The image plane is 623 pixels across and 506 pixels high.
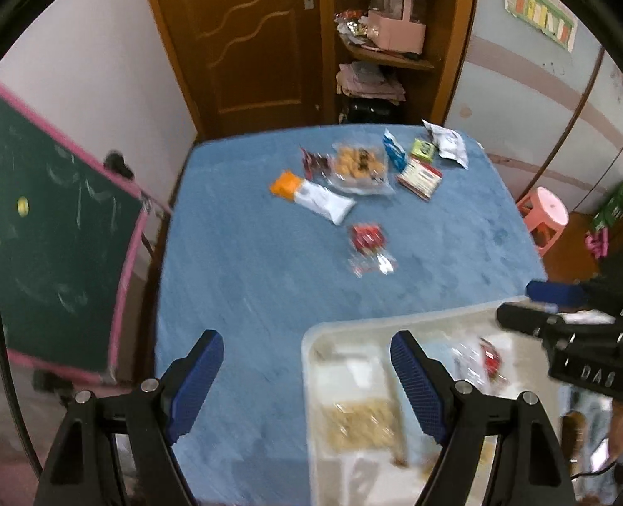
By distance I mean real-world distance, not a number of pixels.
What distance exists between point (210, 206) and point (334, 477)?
449 mm

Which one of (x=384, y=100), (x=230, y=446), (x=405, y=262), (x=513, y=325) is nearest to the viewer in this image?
(x=513, y=325)

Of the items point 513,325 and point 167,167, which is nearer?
point 513,325

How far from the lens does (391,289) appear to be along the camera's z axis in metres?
0.33

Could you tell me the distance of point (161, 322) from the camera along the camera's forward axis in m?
0.32

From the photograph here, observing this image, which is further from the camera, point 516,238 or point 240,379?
point 516,238

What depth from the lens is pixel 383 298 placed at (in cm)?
32.8

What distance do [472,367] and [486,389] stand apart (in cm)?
3.7

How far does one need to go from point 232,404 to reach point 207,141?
68.92 inches

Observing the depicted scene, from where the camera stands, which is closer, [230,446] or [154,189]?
[230,446]

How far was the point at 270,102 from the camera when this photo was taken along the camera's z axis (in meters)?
1.38

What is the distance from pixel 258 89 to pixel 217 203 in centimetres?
126.0

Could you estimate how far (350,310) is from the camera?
323 mm

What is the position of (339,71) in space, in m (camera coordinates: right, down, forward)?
(0.164, -1.022, 1.167)

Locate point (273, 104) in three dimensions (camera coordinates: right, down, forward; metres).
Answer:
(-0.226, -0.927, 1.395)

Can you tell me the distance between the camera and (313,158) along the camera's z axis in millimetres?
427

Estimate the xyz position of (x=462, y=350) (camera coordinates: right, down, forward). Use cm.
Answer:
(18.3, 11.4, 25.3)

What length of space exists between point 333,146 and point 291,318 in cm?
30.7

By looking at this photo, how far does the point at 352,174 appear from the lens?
1.283 feet

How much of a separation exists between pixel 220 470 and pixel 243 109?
170.4 centimetres

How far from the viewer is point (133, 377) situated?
0.78m

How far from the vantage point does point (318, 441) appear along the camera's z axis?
212 mm

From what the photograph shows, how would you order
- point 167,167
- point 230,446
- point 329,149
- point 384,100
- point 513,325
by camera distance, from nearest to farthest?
point 513,325 < point 230,446 < point 329,149 < point 384,100 < point 167,167
